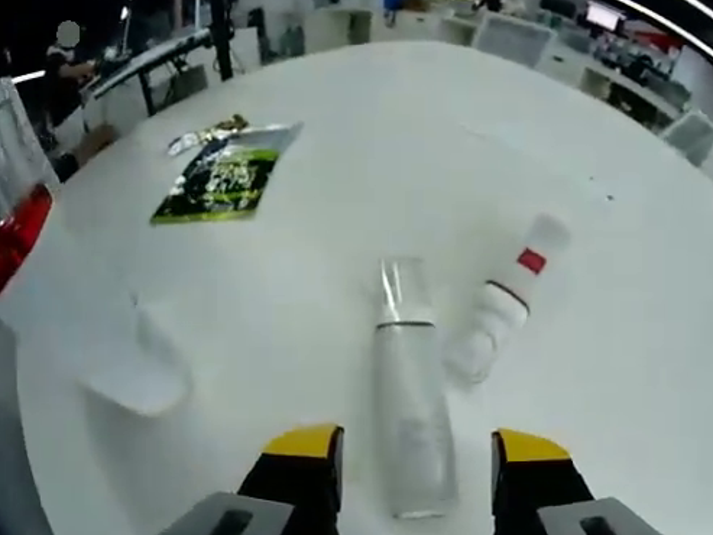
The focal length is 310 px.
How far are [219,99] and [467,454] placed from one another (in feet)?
1.93

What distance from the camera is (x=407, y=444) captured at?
10.1cm

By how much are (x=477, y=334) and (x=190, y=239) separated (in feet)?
0.71

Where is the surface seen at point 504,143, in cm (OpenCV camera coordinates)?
(15.9, -14.3, 29.4)

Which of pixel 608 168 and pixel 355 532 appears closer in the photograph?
pixel 355 532

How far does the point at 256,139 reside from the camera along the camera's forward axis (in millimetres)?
306

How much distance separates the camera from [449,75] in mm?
468

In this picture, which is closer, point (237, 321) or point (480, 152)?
point (237, 321)

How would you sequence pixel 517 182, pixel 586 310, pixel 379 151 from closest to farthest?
1. pixel 586 310
2. pixel 517 182
3. pixel 379 151

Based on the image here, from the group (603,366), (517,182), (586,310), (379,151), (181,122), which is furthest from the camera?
(181,122)

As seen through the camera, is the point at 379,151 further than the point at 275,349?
Yes

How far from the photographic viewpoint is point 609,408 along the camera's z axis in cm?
11.6

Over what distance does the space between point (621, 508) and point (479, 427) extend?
9.4cm

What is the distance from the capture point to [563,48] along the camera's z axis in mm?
1268

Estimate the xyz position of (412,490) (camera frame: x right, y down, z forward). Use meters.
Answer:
(0.018, 0.083, 0.090)

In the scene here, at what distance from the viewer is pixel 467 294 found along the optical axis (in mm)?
173

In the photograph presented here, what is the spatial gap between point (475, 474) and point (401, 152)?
26.5cm

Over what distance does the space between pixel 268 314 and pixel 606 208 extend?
31.6cm

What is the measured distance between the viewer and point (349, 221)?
21.6 centimetres

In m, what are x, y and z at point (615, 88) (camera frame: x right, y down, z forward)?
(1.795, -1.397, 1.338)

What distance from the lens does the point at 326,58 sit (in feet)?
1.88

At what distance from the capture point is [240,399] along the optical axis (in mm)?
141

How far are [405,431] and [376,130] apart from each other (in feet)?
0.96
